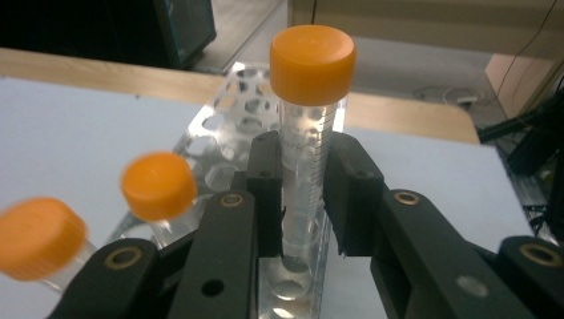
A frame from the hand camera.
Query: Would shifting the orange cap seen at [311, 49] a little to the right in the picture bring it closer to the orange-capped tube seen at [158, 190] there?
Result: No
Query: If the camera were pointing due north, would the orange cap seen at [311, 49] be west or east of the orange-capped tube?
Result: East
